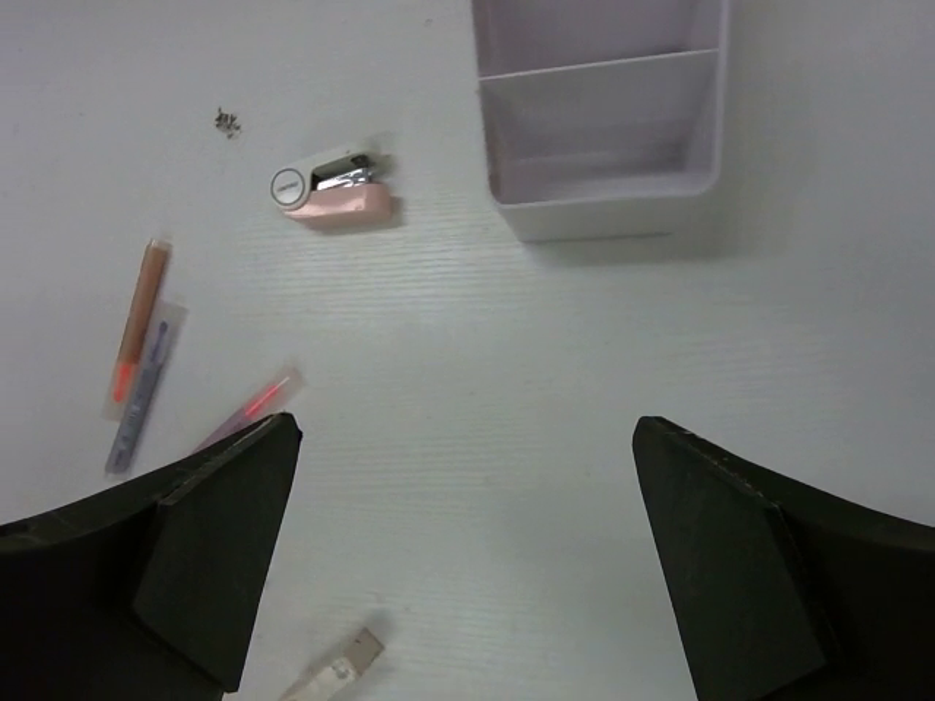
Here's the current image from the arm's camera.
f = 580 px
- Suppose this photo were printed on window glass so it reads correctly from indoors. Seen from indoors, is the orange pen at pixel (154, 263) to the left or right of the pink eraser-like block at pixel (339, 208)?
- left
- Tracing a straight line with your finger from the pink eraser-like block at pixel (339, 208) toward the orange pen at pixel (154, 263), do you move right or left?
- left
